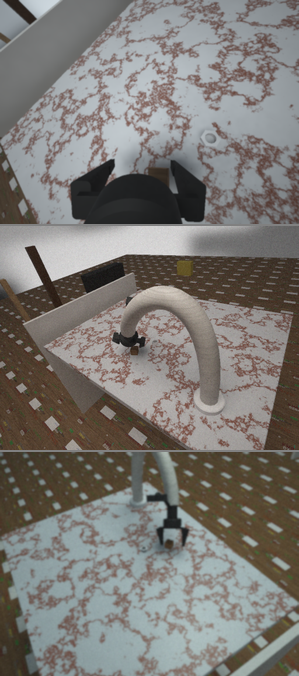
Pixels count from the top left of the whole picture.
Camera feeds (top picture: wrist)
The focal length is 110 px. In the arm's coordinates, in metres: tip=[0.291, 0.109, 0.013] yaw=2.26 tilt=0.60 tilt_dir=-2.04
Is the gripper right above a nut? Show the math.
Nut: at (213, 135)
Going straight down, the gripper lands at: (148, 163)
Gap right in the image ≈ 0.114 m
Gap up in the image ≈ 0.044 m
Image right, in the arm's axes = (cos(yaw), sin(yaw)) = (cos(2.26), sin(2.26)) = (-0.636, 0.772)
Image up, in the arm's axes = (-sin(yaw), cos(yaw)) = (-0.772, -0.636)
Move = gap right × image right + gap up × image up = 0.114 × (-0.636, 0.772) + 0.044 × (-0.772, -0.636) = (-0.106, 0.060) m
New position = tip + move = (0.291, 0.109) + (-0.106, 0.060) = (0.185, 0.169) m
Distance to move = √((-0.106)² + 0.060²) = 0.122 m
Lined up (within 0.02 m)? 0.122 ≥ 0.02, so no
